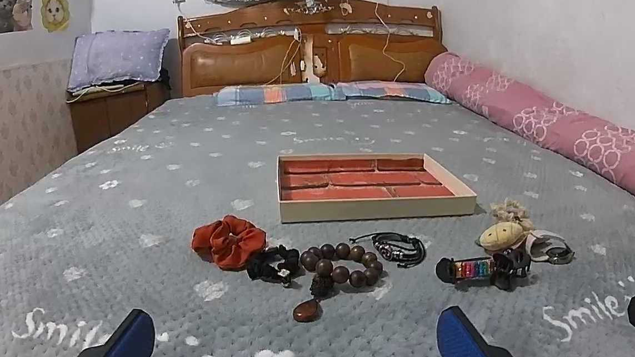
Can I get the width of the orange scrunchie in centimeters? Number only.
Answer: 6.7
